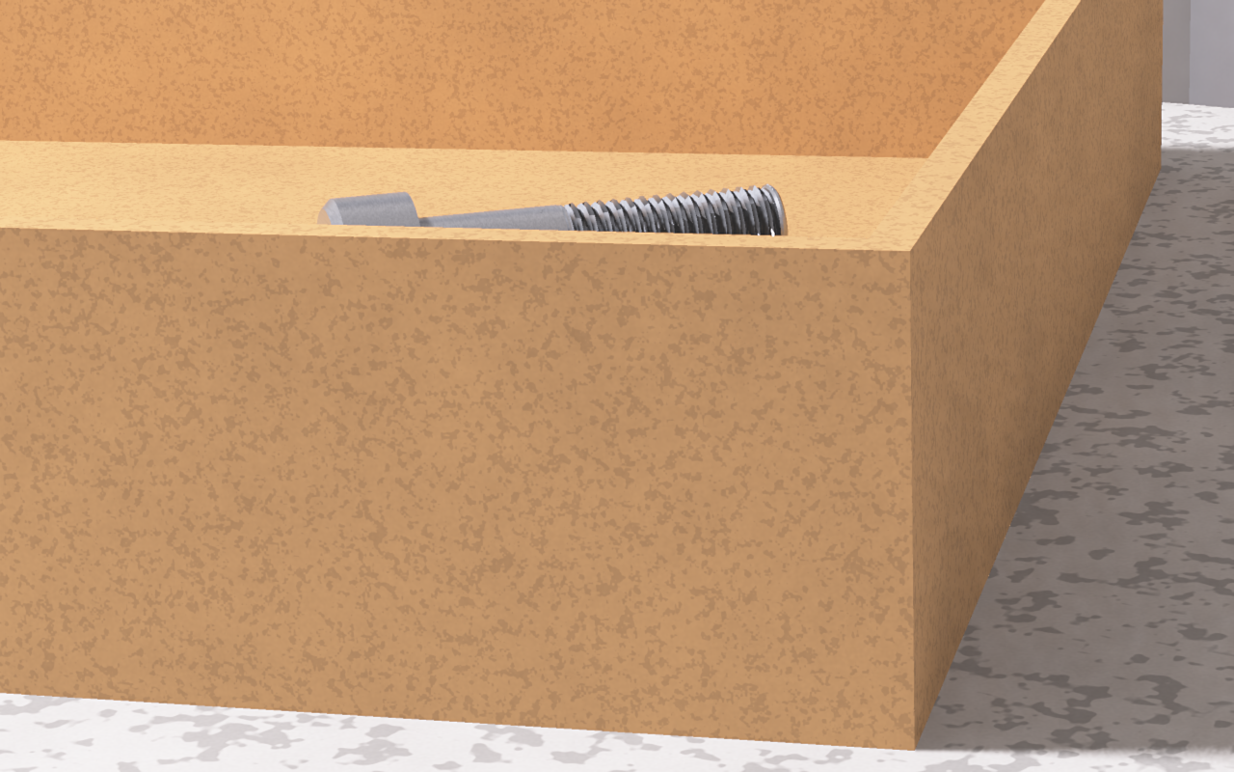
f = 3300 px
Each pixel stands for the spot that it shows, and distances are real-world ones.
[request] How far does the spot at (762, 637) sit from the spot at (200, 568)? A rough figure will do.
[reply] Roughly 87 mm
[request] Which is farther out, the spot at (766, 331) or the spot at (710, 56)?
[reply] The spot at (710, 56)
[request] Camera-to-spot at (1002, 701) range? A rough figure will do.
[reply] Roughly 499 mm
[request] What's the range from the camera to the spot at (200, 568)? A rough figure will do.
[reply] Roughly 502 mm
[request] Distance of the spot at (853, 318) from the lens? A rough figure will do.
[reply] Roughly 466 mm
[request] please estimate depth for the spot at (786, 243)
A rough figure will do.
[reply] Roughly 468 mm
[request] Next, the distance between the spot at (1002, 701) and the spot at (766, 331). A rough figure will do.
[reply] Roughly 73 mm
